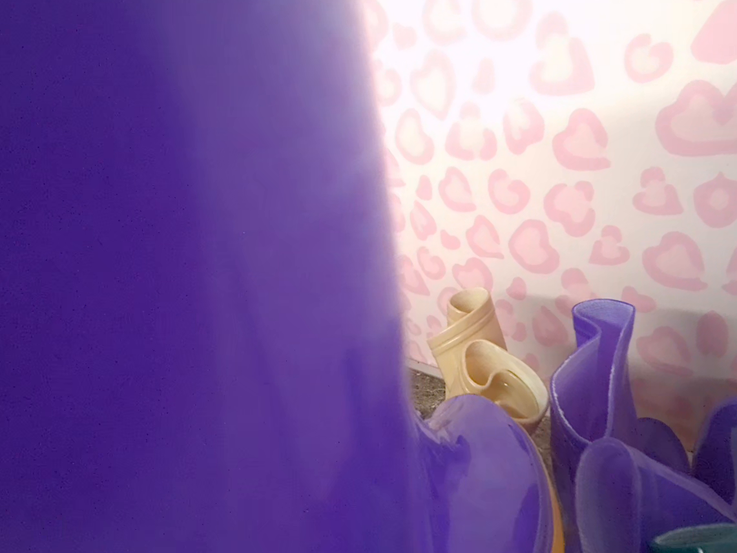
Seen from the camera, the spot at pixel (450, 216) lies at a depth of 25.5 inches.
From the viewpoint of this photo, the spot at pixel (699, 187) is 16.2 inches away.
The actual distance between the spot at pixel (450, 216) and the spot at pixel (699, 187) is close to 12.0 inches.
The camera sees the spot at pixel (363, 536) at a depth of 9.0 inches.
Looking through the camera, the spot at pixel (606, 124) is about 17.6 inches away.
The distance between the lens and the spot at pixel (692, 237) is 17.0 inches.
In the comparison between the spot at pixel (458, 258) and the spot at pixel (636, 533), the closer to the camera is the spot at pixel (636, 533).
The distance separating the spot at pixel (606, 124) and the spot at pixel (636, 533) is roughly 15.2 inches.
